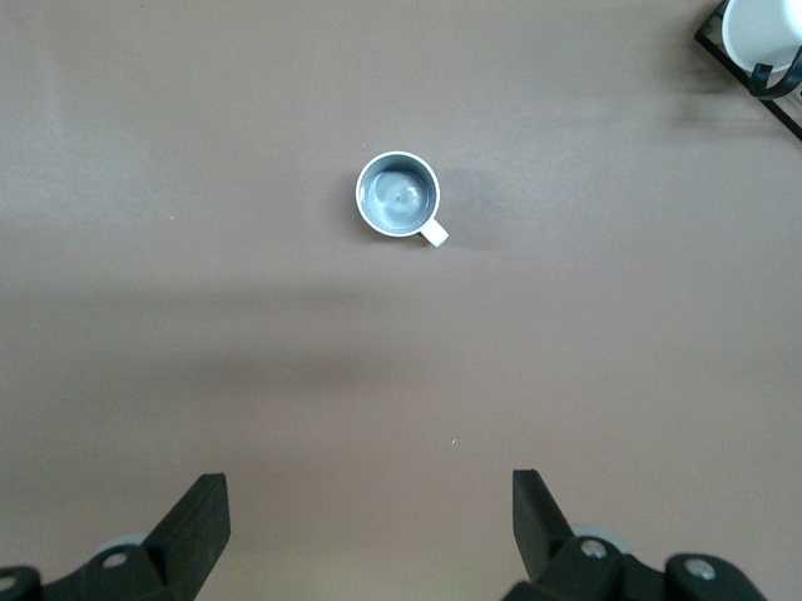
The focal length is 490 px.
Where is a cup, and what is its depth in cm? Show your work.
Location: (396, 184)
Opposite edges: (390, 152), (405, 235)
Size in the image = sqrt((405 - 390)**2 + (235 - 152)**2) = 84 px
Physical size ~ 9.5 cm
Distance = focal length * physical size / size in the image = 490 * 9.5 / 84 = 55.4 cm
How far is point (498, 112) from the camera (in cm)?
54.9
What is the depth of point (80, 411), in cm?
61.1
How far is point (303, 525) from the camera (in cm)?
63.7
